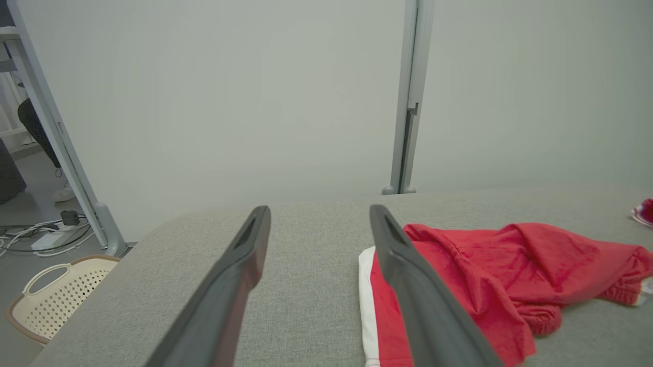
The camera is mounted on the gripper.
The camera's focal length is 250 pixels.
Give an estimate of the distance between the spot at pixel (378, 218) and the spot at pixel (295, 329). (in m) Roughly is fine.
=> 0.20 m.
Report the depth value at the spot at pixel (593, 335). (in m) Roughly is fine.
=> 0.22 m.
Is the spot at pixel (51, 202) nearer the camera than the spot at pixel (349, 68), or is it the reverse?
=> The spot at pixel (349, 68).
